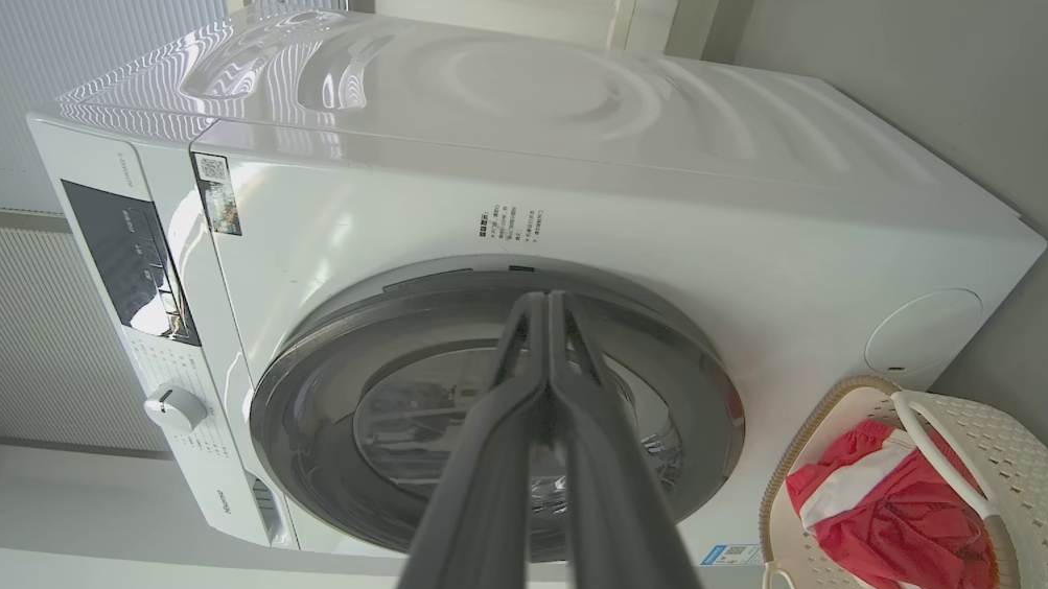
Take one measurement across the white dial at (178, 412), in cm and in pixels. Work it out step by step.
Actual size ≈ 5.2 cm
Edges: (156, 390), (193, 427)
Apparent size = sqrt((193 - 156)^2 + (427 - 390)^2) = 52 px
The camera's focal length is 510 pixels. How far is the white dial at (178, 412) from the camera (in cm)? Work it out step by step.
Depth = focal length * actual size / apparent size = 510 * 5.2 / 52 = 51.0 cm
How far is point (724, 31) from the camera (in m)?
1.08
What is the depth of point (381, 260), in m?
0.41
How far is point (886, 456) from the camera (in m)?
0.45
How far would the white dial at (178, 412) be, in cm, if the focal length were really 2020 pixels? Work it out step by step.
Depth = focal length * actual size / apparent size = 2020 * 5.2 / 52 = 202.0 cm
